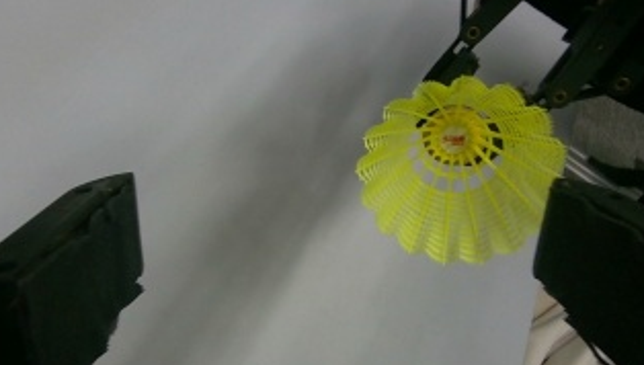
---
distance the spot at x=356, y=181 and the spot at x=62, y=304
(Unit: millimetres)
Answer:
around 248 mm
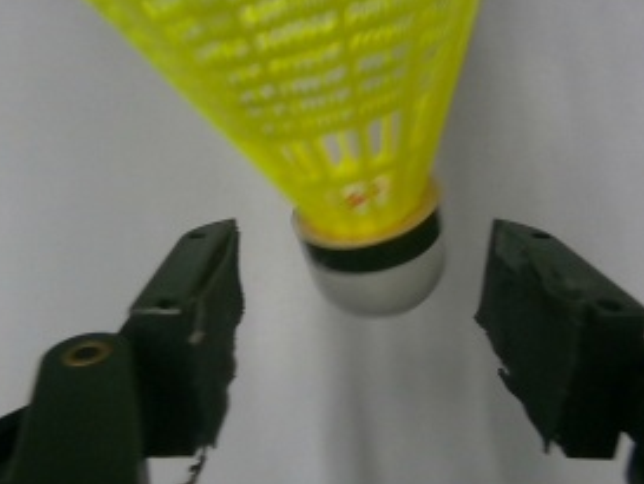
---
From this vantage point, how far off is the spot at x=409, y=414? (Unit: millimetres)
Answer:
around 188 mm
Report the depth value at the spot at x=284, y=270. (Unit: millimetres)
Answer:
around 195 mm
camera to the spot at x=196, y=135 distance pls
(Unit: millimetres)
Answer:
around 204 mm
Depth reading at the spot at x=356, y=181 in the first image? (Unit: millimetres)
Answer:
around 305 mm
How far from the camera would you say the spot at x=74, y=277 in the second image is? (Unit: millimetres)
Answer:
around 192 mm
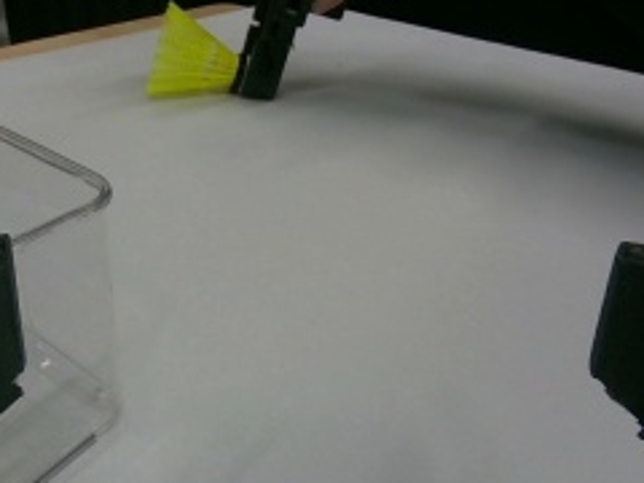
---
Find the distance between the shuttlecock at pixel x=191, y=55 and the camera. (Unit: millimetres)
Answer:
around 397 mm
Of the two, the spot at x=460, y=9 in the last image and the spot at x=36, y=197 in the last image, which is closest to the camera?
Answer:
the spot at x=36, y=197 in the last image
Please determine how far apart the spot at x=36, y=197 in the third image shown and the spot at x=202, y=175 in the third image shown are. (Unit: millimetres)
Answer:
around 156 mm
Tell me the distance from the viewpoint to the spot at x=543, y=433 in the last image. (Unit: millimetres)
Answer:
around 198 mm
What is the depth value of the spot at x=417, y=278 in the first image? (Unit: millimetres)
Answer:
around 289 mm
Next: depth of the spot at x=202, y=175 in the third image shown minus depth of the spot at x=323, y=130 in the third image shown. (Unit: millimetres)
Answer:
around -70 mm
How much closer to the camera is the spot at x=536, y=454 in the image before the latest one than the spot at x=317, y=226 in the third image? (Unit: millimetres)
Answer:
94 mm
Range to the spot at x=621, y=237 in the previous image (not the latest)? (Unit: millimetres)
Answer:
around 205 mm
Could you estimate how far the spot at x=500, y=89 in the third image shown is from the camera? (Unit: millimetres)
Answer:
around 489 mm
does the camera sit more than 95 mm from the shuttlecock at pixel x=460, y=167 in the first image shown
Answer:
yes
